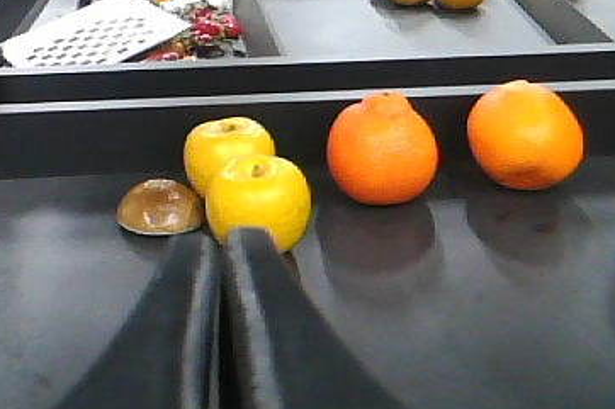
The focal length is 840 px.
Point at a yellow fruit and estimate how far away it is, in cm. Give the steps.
Location: (262, 190)
Endpoints: (208, 192), (309, 209)
Apparent size = √((309 − 208)² + (209 − 192)²) = 102 px
True size ≈ 7.9 cm
Distance = focal length × true size / apparent size = 840 × 7.9 / 102 = 65.1 cm
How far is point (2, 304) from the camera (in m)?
0.604
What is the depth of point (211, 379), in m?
0.089
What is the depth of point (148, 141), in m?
0.801
